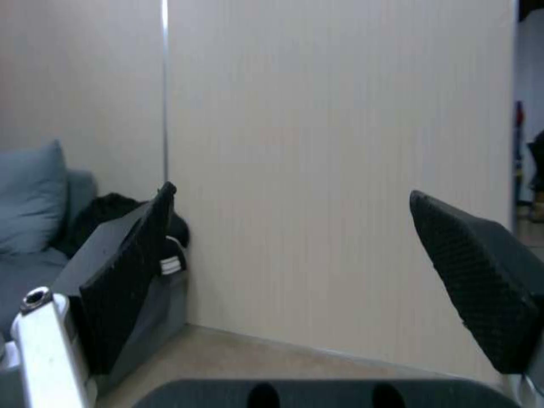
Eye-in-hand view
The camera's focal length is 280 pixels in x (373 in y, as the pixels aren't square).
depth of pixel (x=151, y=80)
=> It's roughly 1235 mm from the lens.
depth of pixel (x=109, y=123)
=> It's roughly 1318 mm from the lens.
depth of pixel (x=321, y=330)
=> It's roughly 1048 mm from the lens.
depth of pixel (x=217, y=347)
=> It's roughly 1075 mm from the lens.
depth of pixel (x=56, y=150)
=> It's roughly 1184 mm from the lens.
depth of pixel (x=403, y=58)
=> It's roughly 920 mm from the lens.
